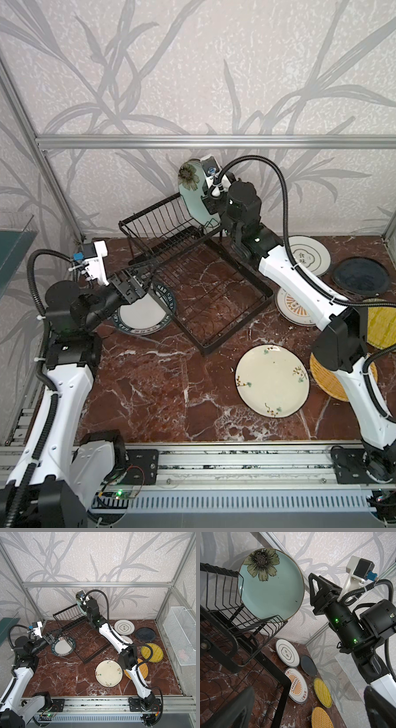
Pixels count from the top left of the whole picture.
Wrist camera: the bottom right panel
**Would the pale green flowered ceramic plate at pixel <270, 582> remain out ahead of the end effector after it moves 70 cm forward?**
No

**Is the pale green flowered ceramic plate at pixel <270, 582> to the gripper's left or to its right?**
Left

